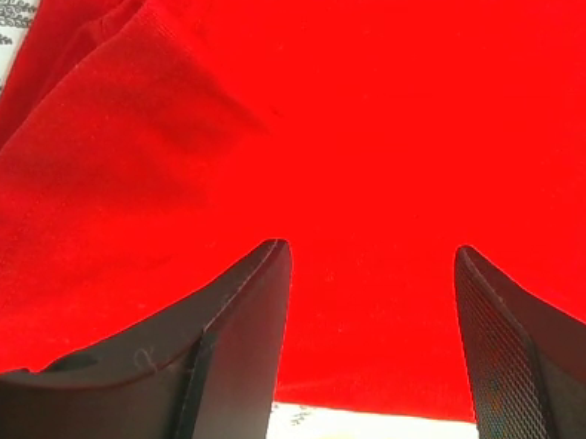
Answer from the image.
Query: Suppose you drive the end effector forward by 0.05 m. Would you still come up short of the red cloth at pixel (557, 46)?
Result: yes
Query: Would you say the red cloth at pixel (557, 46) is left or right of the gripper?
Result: right
